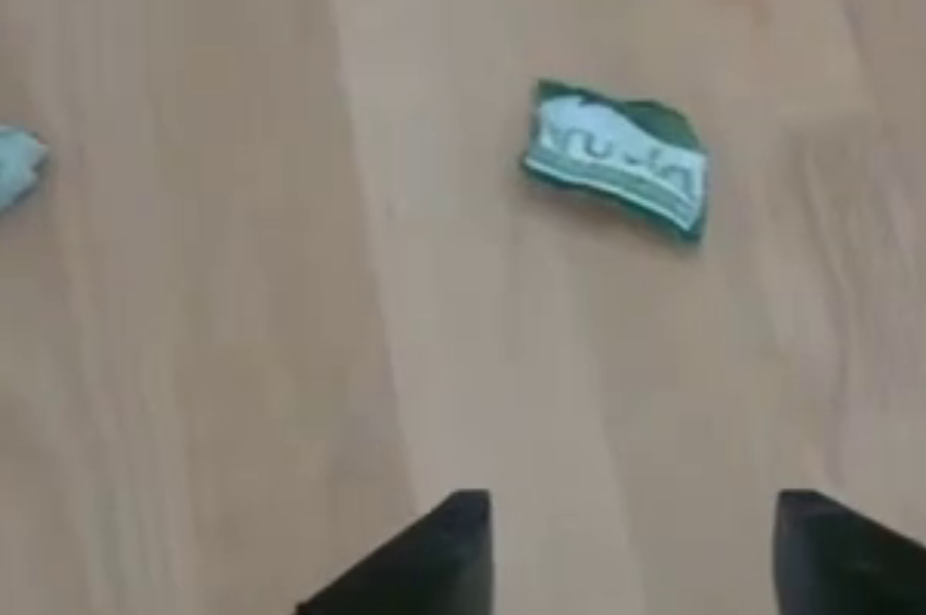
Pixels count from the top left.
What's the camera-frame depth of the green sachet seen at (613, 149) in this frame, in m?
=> about 0.245 m
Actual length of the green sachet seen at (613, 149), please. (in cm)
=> about 4.6 cm
